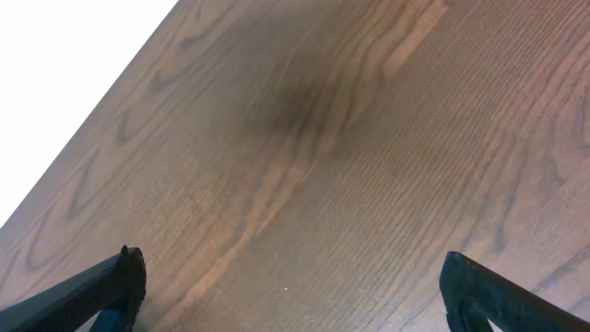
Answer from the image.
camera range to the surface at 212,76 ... 41 centimeters
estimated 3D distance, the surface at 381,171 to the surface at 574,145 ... 16 centimeters
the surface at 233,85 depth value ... 39 centimeters
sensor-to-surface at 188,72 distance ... 42 centimeters
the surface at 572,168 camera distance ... 25 centimeters
